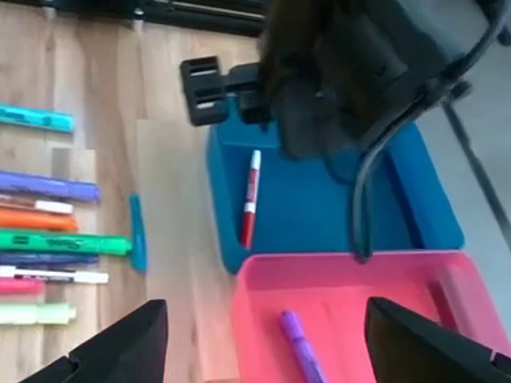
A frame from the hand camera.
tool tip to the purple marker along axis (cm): 22.7
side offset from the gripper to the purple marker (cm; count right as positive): 6.1
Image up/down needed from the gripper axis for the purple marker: down
